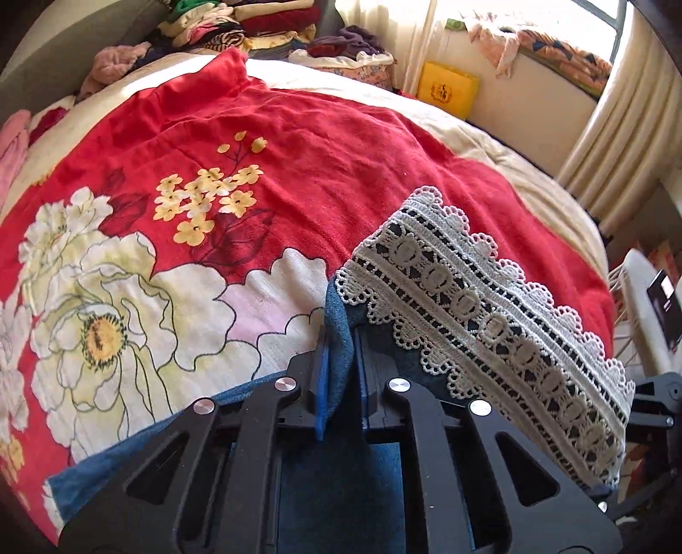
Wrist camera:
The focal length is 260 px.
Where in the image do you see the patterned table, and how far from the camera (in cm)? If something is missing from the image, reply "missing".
missing

